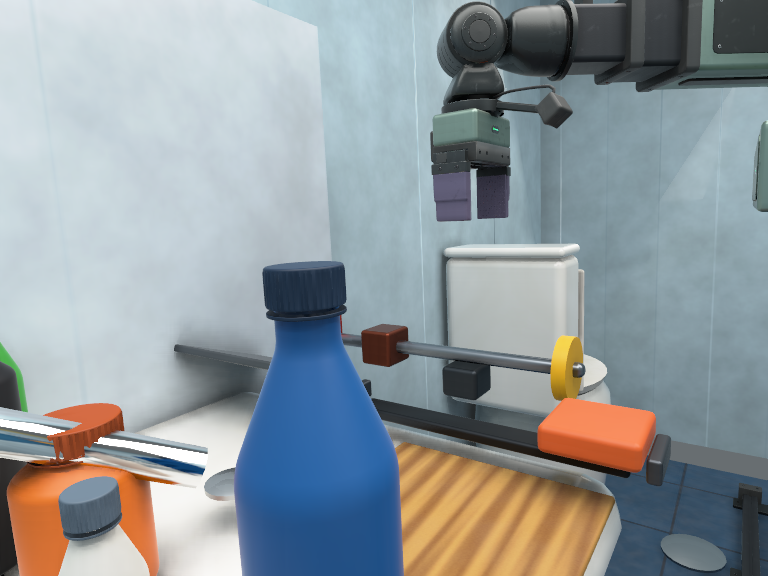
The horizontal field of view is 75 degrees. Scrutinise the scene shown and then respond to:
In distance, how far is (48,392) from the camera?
1.833 ft

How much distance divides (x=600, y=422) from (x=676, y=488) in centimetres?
194.4

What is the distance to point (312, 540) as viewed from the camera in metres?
0.179

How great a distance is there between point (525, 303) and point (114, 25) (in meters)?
1.192

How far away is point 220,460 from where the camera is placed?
0.556m

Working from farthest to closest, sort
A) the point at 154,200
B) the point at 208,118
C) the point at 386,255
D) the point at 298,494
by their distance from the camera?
the point at 386,255, the point at 208,118, the point at 154,200, the point at 298,494

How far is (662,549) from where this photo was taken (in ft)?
5.356

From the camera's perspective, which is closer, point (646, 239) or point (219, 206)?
point (219, 206)

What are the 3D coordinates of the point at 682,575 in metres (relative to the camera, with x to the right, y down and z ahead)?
(0.904, 0.871, 1.527)

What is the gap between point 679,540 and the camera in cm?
166.5

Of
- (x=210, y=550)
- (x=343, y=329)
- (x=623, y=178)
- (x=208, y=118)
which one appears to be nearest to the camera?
(x=210, y=550)

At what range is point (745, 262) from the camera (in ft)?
7.008

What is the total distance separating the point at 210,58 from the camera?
70.8cm

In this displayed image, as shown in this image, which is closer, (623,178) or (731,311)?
(731,311)

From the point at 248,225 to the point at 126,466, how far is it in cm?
48.7

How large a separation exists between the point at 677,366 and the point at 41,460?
2.578 meters

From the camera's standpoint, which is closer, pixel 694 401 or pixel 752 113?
pixel 752 113

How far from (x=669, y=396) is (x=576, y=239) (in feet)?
2.818

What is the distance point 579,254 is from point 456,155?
219.2cm

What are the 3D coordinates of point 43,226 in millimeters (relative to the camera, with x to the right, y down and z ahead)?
(-370, -67, 548)

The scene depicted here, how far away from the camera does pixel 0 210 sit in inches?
20.30

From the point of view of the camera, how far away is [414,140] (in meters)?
1.462

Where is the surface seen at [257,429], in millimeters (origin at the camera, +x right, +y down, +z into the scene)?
(-48, 54, 192)
